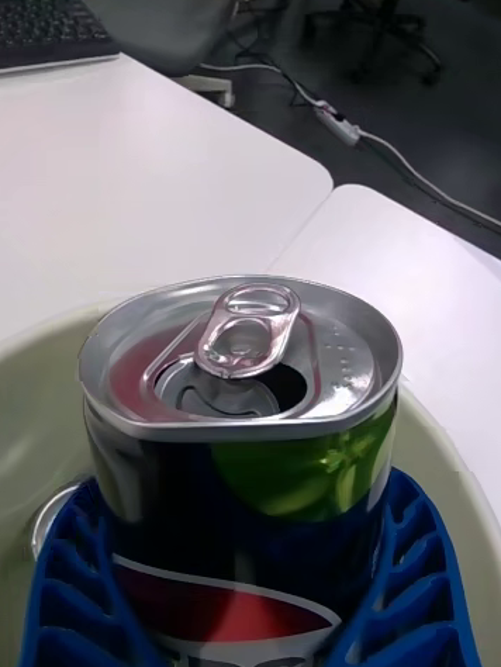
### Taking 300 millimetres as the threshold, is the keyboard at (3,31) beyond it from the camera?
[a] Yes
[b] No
a

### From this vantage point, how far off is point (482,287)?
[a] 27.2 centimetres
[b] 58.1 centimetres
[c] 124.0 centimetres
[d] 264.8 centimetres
b

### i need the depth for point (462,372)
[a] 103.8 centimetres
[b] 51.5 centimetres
b

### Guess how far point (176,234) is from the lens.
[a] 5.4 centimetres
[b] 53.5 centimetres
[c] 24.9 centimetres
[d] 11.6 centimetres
b

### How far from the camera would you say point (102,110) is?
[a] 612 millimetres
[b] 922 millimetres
a

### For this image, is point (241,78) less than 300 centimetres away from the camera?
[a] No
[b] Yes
b

